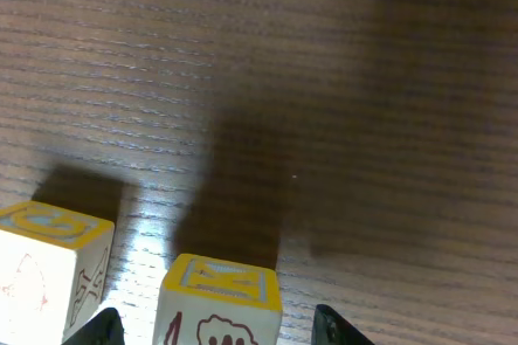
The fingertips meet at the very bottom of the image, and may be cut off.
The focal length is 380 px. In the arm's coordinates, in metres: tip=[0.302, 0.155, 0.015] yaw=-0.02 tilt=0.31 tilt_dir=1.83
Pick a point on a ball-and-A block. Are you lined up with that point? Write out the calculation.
Ball-and-A block: at (218, 323)
Where the gripper would land: (209, 340)
Gap right in the picture ≈ 0.002 m
Gap up in the picture ≈ 0.007 m
Picture right, in the arm's axes = (cos(yaw), sin(yaw)) = (cos(-0.02), sin(-0.02)) = (1.000, -0.020)
Picture up, in the arm's axes = (-sin(yaw), cos(yaw)) = (0.020, 1.000)
Move = gap right × picture right + gap up × picture up = 0.002 × (1.000, -0.020) + 0.007 × (0.020, 1.000) = (0.002, 0.007) m
Target = tip + move = (0.302, 0.155) + (0.002, 0.007) = (0.304, 0.162) m
Distance to move = √(0.002² + 0.007²) = 0.007 m
Lined up (within 0.02 m)? 0.007 < 0.02, so yes
